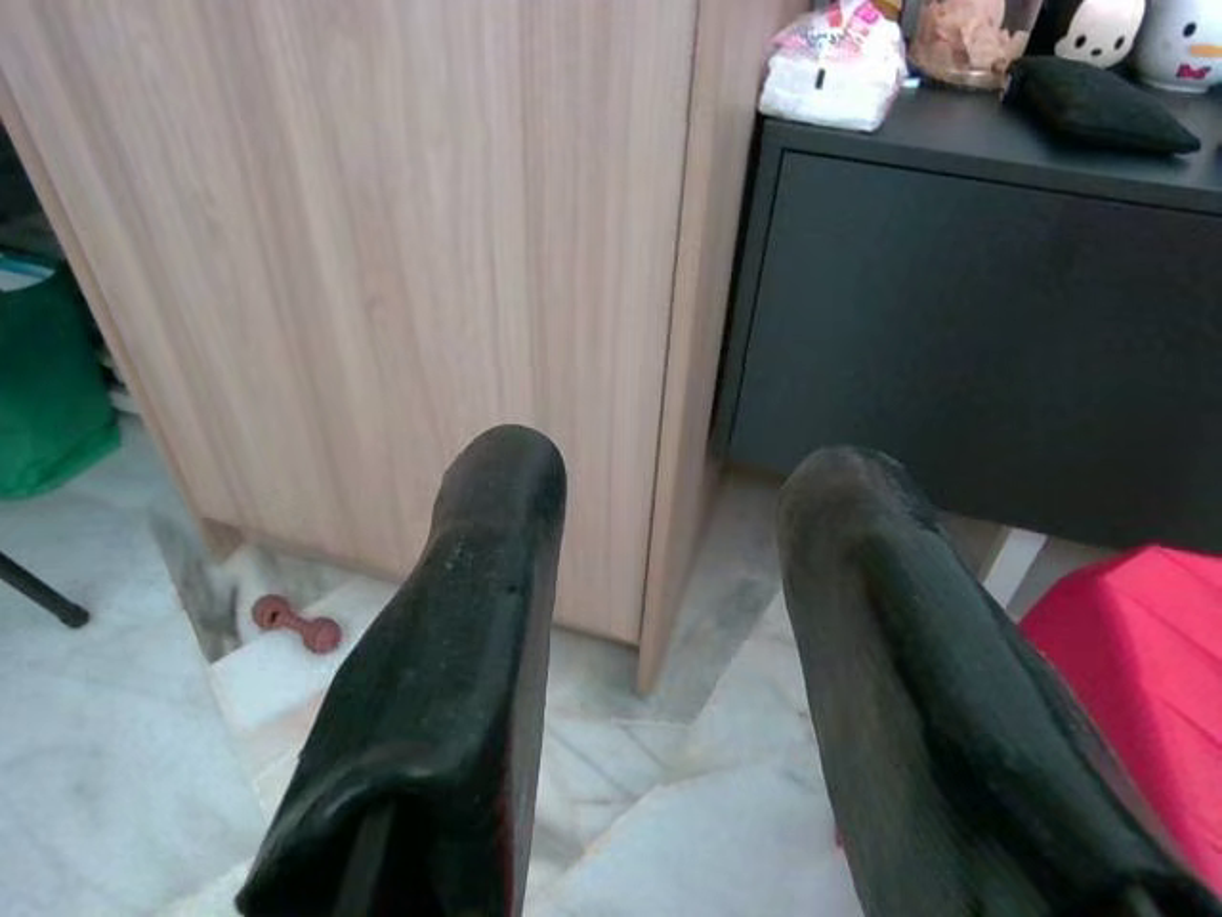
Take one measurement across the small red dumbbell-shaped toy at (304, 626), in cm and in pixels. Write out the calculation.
Physical size ≈ 10.6 cm
Opposite edges: (254, 604), (338, 642)
Size in pixels = √((338 − 254)² + (642 − 604)²) = 92 px
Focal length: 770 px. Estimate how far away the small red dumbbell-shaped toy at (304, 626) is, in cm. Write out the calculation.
Distance = focal length × physical size / size in pixels = 770 × 10.6 / 92 = 88.7 cm
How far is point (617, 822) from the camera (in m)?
0.720
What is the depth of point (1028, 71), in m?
0.656
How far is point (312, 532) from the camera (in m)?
0.823
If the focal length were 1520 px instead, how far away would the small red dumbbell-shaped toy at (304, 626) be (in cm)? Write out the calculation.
Distance = focal length × physical size / size in pixels = 1520 × 10.6 / 92 = 175.1 cm
